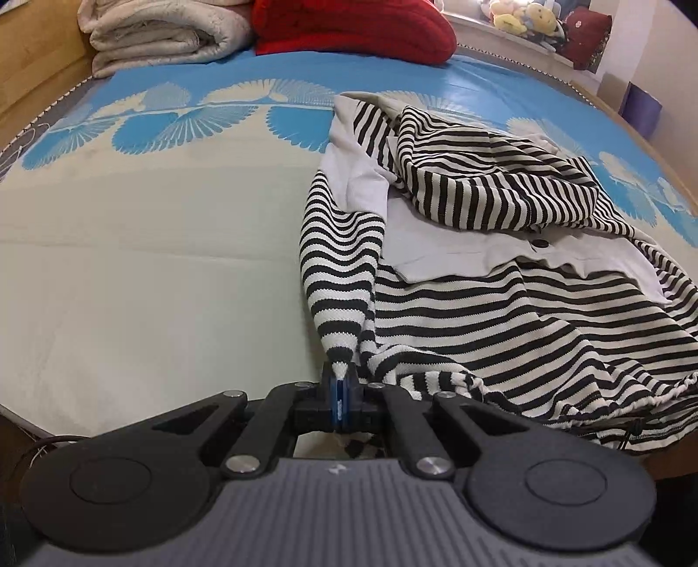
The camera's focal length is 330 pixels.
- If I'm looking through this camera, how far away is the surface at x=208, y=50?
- 61.4 cm.
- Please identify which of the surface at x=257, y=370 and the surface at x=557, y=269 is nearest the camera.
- The surface at x=257, y=370.
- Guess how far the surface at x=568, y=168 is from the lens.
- 33.4 cm.
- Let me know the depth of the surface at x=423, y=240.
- 30.0 cm.
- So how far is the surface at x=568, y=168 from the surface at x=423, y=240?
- 25.6 cm.
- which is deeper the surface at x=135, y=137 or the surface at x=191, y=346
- The surface at x=135, y=137.
